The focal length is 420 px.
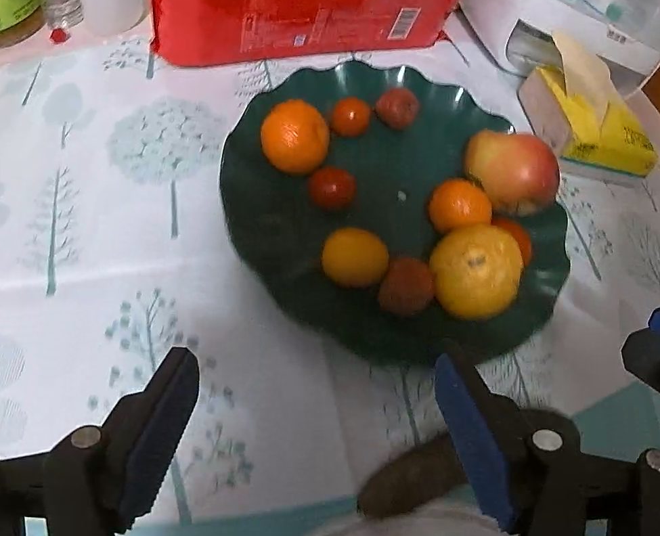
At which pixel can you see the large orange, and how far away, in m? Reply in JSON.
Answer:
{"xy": [296, 136], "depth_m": 0.240}

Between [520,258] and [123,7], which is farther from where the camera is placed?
[123,7]

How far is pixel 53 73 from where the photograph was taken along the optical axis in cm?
28.2

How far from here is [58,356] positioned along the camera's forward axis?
19.2 centimetres

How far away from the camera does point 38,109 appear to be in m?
0.262

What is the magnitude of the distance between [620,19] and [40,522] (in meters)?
0.632

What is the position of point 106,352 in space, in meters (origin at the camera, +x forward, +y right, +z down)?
(0.200, -0.120, 0.047)

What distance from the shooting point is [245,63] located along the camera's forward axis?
1.051 feet

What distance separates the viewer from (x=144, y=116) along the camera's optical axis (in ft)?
0.906

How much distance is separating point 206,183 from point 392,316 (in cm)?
14.4

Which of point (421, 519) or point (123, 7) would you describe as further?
point (123, 7)

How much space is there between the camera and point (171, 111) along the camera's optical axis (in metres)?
0.283

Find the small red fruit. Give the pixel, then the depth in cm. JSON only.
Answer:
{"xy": [333, 188], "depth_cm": 24.4}

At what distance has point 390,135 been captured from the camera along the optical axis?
0.300 metres

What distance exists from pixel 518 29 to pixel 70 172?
0.422m

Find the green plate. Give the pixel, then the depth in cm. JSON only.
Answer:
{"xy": [247, 224], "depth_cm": 22.6}

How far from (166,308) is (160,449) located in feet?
0.482

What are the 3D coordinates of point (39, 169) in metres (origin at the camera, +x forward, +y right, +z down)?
(0.239, -0.207, -0.068)

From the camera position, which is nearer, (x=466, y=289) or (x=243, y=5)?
(x=466, y=289)

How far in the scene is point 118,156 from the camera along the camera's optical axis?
0.256 metres
